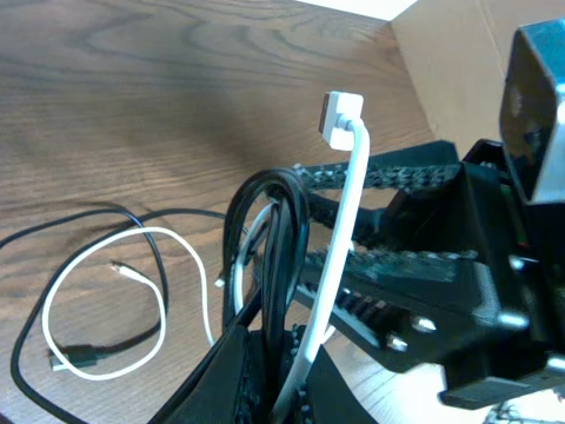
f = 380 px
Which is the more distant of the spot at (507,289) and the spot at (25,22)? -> The spot at (25,22) is deeper.
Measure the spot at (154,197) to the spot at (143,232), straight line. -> Best guess: 4.0 centimeters.
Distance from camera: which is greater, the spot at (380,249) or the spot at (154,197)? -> The spot at (154,197).
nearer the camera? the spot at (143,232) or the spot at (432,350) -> Pretty sure it's the spot at (432,350).
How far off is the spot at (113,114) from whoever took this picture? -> It's 38.5 centimeters away.
